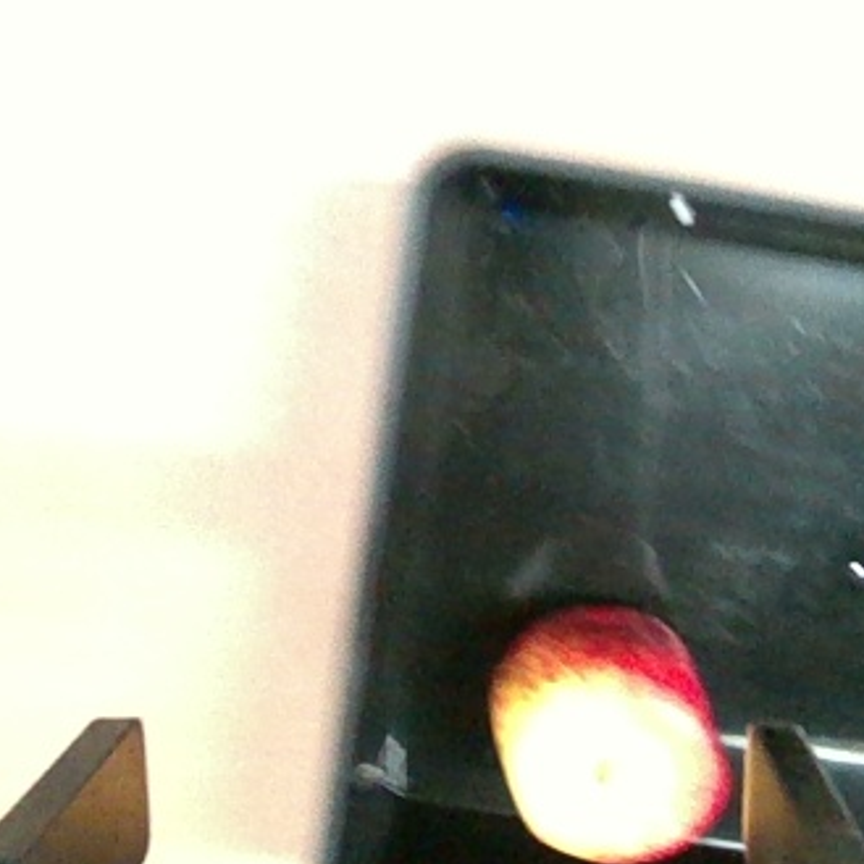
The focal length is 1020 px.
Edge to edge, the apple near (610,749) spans 64mm.
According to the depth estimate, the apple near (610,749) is 291mm from the camera.
